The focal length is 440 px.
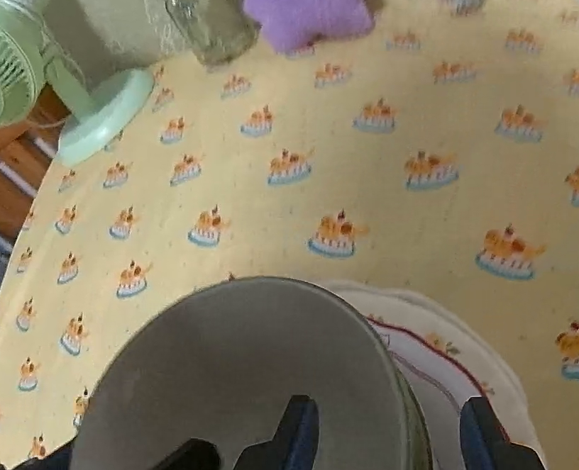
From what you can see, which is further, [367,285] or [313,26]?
[313,26]

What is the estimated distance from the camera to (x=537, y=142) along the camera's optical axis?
27.8cm

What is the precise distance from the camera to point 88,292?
38.8 cm

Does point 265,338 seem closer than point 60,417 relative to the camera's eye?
Yes

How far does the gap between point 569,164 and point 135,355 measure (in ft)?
0.949

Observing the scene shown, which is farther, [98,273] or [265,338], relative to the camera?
[98,273]

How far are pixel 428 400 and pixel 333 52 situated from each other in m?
0.373

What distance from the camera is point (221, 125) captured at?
434 mm

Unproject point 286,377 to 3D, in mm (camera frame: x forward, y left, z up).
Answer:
(144, 2, -48)

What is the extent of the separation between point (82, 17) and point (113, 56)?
88 mm

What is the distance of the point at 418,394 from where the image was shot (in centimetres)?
18.2

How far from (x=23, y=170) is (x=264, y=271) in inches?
30.09

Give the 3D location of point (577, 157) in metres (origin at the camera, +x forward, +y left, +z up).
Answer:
(0.258, -0.199, 0.063)

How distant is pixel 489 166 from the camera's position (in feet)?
0.927

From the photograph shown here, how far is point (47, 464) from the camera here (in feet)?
0.461

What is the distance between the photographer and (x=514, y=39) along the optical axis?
35.1 cm

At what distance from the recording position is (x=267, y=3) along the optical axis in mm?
424

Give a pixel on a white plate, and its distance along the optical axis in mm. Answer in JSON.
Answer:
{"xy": [462, 373], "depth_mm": 170}
